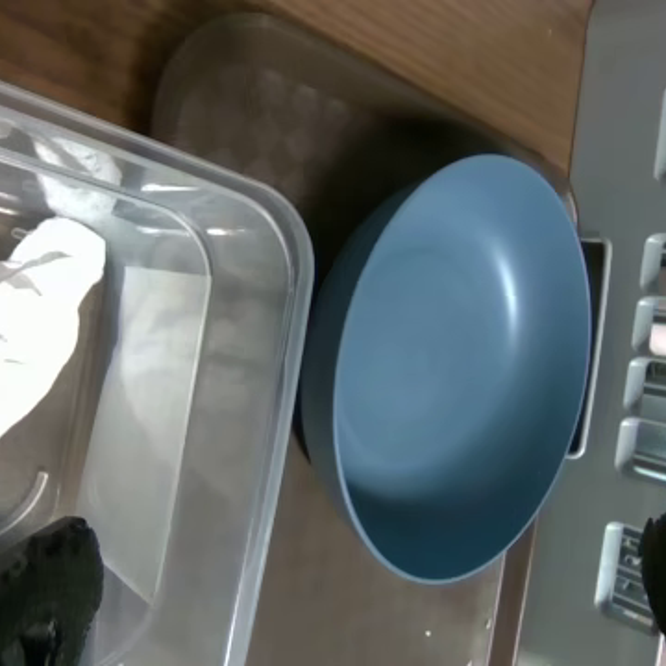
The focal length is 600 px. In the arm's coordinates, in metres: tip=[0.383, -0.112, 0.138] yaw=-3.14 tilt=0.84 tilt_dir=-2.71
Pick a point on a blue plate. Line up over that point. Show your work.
Blue plate: pixel (446, 370)
Spot straight below the gripper: (52, 392)
Offset right in the picture: about 0.206 m
Offset up in the picture: about -0.021 m, after correcting for the viewing angle (in raw pixels, the point is above the landing spot)
Picture right, in the arm's axes = (cos(yaw), sin(yaw)) = (cos(-3.14), sin(-3.14)) = (-1.000, -0.002)
Picture up, in the arm's axes = (-sin(yaw), cos(yaw)) = (0.002, -1.000)
Move = offset right * picture right + offset up * picture up = 0.206 * (-1.000, -0.002) + (-0.021) * (0.002, -1.000) = (-0.206, 0.021) m
Goal = tip + move = (0.383, -0.112) + (-0.206, 0.021) = (0.177, -0.091) m
Length of the move = sqrt((-0.206)^2 + 0.021^2) = 0.207 m
Lined up already (within 0.02 m)? 0.207 >= 0.02, so no
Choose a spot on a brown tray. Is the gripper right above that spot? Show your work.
Brown tray: pixel (278, 108)
Spot straight below the gripper: (52, 392)
Offset right in the picture: about 0.092 m
Offset up in the picture: about 0.103 m
Picture right, in the arm's axes = (cos(yaw), sin(yaw)) = (cos(-3.14), sin(-3.14)) = (-1.000, -0.002)
Picture up, in the arm's axes = (-sin(yaw), cos(yaw)) = (0.002, -1.000)
Move = offset right * picture right + offset up * picture up = 0.092 * (-1.000, -0.002) + 0.103 * (0.002, -1.000) = (-0.092, -0.103) m
Goal = tip + move = (0.383, -0.112) + (-0.092, -0.103) = (0.291, -0.215) m
Length of the move = sqrt((-0.092)^2 + (-0.103)^2) = 0.138 m
Lined up (within 0.02 m)? 0.138 >= 0.02, so no
